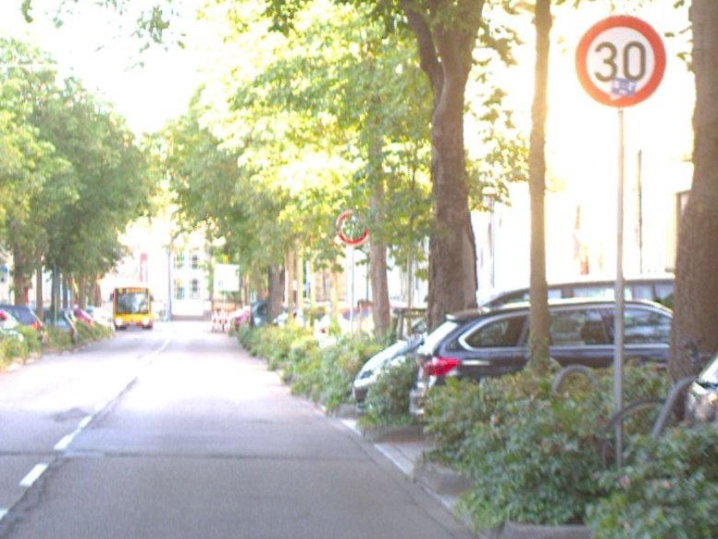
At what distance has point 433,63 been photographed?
1695 inches

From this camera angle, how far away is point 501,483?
2138cm

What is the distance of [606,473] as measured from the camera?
19.4 meters

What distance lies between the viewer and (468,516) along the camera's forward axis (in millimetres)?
23818

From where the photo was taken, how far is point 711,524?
552 inches
